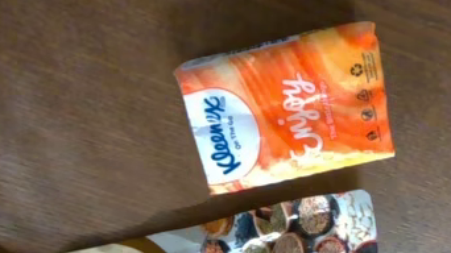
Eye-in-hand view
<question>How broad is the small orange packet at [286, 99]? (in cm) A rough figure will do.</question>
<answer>Approx. 5 centimetres</answer>
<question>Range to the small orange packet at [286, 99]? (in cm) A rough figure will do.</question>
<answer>Approx. 16 centimetres</answer>
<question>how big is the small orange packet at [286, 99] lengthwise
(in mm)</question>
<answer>Approx. 72 millimetres</answer>
